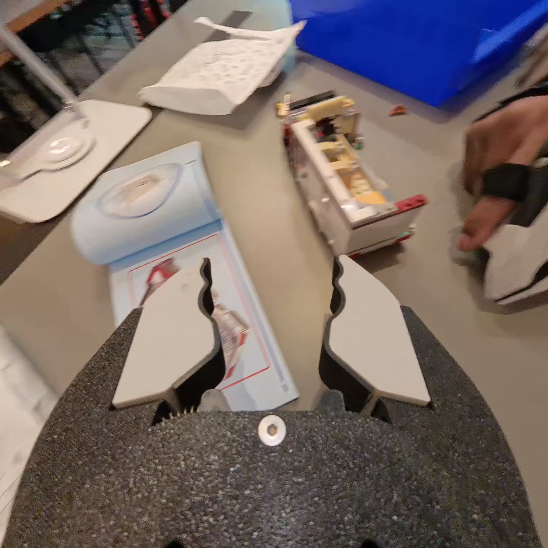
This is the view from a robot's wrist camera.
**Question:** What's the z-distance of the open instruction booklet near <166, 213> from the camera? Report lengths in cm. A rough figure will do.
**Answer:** Its depth is about 21 centimeters.

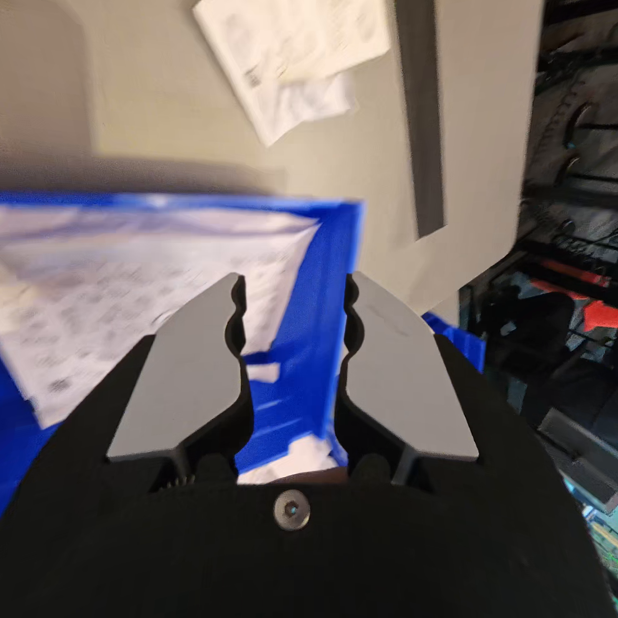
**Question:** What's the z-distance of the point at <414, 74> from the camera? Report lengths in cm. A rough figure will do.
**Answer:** Its depth is about 27 centimeters.

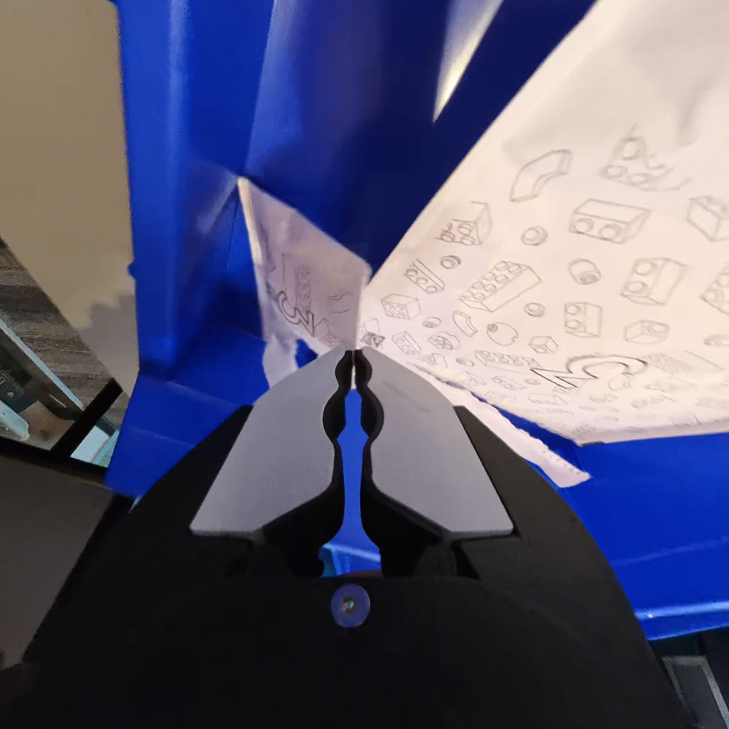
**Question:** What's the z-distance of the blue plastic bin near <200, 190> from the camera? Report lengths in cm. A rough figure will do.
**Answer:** Its depth is about 11 centimeters.

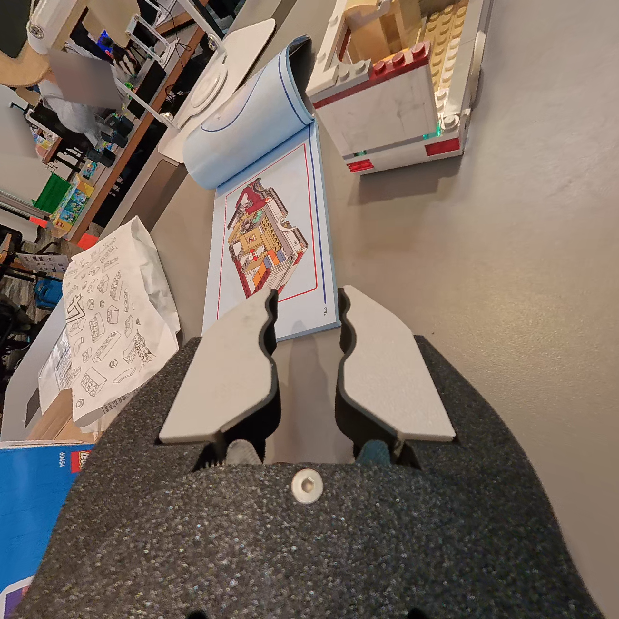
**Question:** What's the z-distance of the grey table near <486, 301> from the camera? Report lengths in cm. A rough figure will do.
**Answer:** Its depth is about 12 centimeters.

